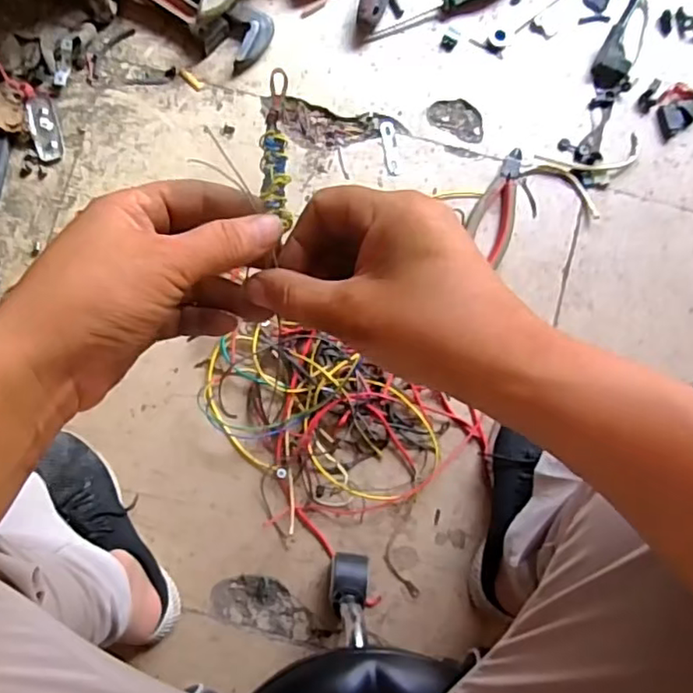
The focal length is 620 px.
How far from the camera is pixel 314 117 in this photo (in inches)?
29.81

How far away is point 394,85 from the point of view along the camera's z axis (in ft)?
2.529

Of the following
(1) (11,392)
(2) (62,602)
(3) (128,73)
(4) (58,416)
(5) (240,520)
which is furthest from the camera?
(3) (128,73)

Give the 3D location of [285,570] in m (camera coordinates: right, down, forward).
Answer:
(-0.069, 0.247, 0.665)

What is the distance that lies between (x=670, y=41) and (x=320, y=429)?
25.03 inches

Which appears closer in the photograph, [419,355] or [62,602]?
[419,355]

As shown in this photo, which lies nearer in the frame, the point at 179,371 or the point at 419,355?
the point at 419,355

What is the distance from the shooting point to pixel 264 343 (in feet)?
2.252

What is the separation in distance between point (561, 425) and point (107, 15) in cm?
74.9

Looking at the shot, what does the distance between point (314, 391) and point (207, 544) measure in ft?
0.688

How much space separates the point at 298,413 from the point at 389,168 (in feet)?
1.021

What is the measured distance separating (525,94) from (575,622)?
640 millimetres

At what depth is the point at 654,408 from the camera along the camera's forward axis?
23.2 cm

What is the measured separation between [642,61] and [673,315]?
0.310 m

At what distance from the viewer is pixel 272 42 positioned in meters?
0.760

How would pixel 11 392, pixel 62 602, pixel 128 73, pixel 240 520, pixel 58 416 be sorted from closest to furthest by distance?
pixel 11 392
pixel 58 416
pixel 62 602
pixel 240 520
pixel 128 73

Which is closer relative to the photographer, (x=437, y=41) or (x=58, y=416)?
(x=58, y=416)

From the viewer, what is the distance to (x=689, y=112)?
79.6cm

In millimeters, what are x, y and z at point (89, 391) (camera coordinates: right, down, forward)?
(-108, 19, 247)

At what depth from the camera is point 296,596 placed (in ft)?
2.175

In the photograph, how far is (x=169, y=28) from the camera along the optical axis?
0.745m

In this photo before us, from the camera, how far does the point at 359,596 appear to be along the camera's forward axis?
0.626 m

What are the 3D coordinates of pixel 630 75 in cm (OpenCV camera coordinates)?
(33.4, -32.2, 79.4)
